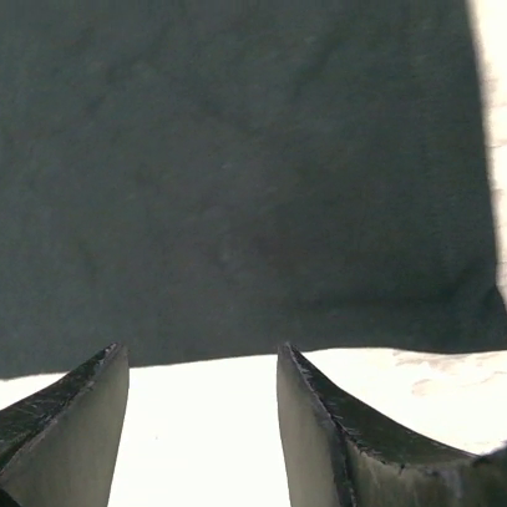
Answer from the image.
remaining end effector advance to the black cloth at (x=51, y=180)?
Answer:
~10.2 cm.
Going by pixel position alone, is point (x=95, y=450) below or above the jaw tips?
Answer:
Below.
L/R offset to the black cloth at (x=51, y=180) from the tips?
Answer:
7.2 cm left.
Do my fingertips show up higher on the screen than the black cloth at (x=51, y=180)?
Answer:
No.
